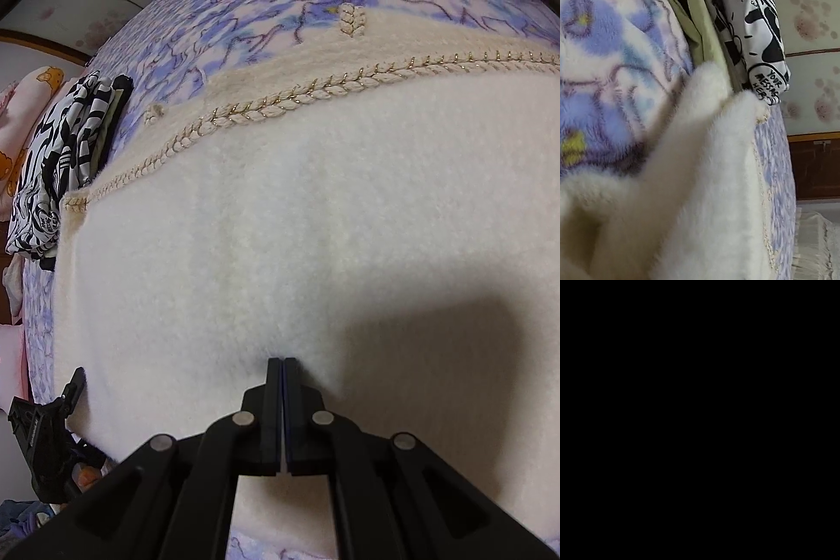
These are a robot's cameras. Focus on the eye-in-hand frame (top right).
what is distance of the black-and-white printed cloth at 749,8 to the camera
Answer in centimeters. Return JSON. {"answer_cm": 21.0}
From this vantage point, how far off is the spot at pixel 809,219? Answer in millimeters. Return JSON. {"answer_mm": 1856}
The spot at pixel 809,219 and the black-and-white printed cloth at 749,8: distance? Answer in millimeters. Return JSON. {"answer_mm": 2036}
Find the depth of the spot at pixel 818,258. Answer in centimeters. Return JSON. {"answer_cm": 144.8}
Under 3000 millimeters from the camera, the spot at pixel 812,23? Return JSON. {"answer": true}
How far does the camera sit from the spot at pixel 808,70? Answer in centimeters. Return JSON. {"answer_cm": 184.5}
